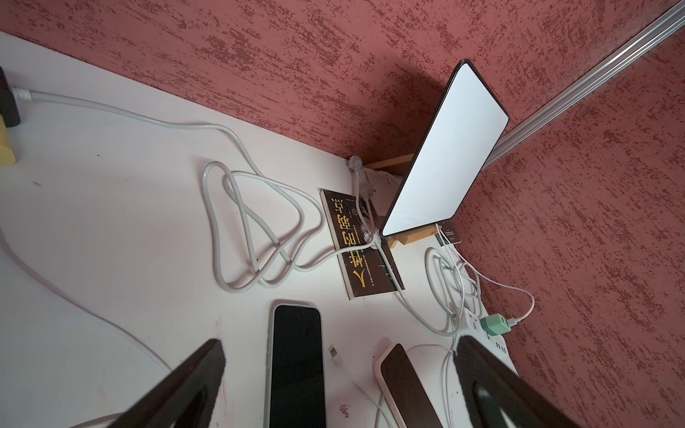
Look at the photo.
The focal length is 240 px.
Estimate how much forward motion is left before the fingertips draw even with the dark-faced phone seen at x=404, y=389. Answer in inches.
Approximately 5.8 inches.
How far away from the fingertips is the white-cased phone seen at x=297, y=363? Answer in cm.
23.6 centimetres from the fingertips.
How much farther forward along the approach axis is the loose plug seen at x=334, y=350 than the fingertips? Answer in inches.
6.1 inches along the approach axis.
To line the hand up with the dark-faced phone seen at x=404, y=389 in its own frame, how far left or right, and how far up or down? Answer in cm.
You'd move 9.7 centimetres to the right and 29.8 centimetres down.
